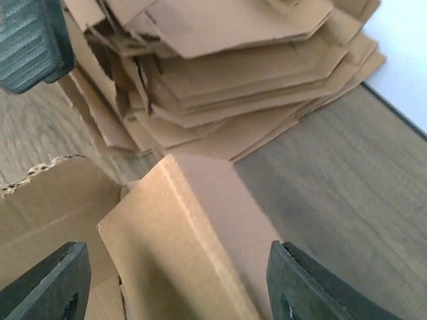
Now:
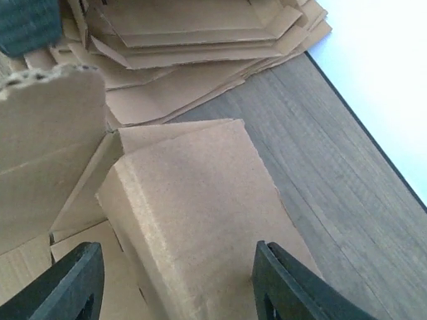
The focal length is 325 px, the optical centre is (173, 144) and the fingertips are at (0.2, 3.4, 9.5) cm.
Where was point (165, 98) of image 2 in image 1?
[222, 148]
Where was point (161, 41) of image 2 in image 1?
[212, 99]
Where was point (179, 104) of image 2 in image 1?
[235, 151]
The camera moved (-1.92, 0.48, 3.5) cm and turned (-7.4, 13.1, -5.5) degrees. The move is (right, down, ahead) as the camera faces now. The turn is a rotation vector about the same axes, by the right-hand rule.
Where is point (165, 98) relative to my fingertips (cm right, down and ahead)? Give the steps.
Match in image 1: (222, 148)
Lens distortion: small
Corrected for the turn = (222, 148) rotated by (7.4, -13.1, 5.5) degrees = (149, 107)
Disparity in x = 149 - 165 = -16 px
Pixels from centre = 149 - 173 = -24 px
Depth = (focal length · move right - pixels from centre · move ahead) / disparity = (325 · (-1.92) - (-24) · 3.5) / (-16) = (-624 - (-84)) / (-16) = -540 / (-16) = 33.8 cm
Right of the camera = (x - centre x) · depth / focal length = (165 - 173) · 33.8 / 325 = -0.8 cm
Down from the camera = (y - centre y) · depth / focal length = (98 - 144) · 33.8 / 325 = -4.8 cm
Offset = (right, down, depth) - fingertips = (-0.8, -4.8, 33.8) - (0.2, 3.4, 9.5) = (-1.0, -8.2, 24.3) cm
Would closing now pinch that exact spot? no
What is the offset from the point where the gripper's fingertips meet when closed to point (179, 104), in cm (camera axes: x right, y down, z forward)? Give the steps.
Match in image 1: (235, 151)
Lens distortion: small
Corrected for the turn = (235, 151) rotated by (7.4, -13.1, 5.5) degrees = (161, 111)
Disparity in x = 161 - 179 = -18 px
Pixels from centre = 161 - 173 = -12 px
Depth = (focal length · move right - pixels from centre · move ahead) / disparity = (325 · (-1.92) - (-12) · 3.5) / (-18) = (-624 - (-42)) / (-18) = -582 / (-18) = 32.3 cm
Right of the camera = (x - centre x) · depth / focal length = (179 - 173) · 32.3 / 325 = 0.6 cm
Down from the camera = (y - centre y) · depth / focal length = (104 - 144) · 32.3 / 325 = -4.0 cm
Offset = (right, down, depth) - fingertips = (0.6, -4.0, 32.3) - (0.2, 3.4, 9.5) = (0.4, -7.4, 22.8) cm
Would closing now pinch that exact spot? no
